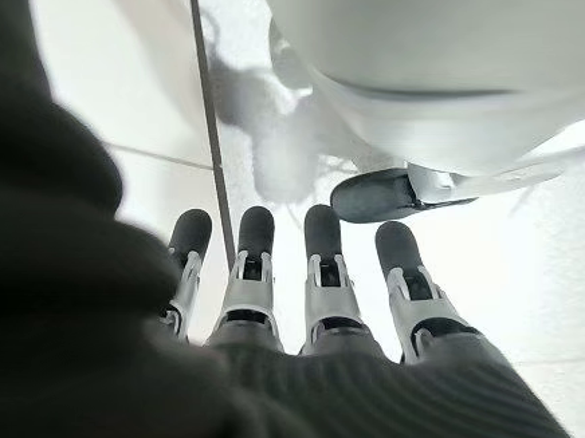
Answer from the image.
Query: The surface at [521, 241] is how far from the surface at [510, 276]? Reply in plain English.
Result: The segment joining the surface at [510, 276] and the surface at [521, 241] has a length of 0.046 m.
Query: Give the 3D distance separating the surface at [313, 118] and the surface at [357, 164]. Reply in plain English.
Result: From the surface at [313, 118] to the surface at [357, 164] it is 0.088 m.
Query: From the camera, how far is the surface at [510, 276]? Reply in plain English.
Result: Looking through the camera, the surface at [510, 276] is about 0.539 m away.
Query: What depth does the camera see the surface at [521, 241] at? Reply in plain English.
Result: The depth of the surface at [521, 241] is 0.535 m.
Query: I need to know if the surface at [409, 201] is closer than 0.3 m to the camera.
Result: No
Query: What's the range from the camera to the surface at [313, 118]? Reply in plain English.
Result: Judging by eye, the surface at [313, 118] is 0.558 m from the camera.
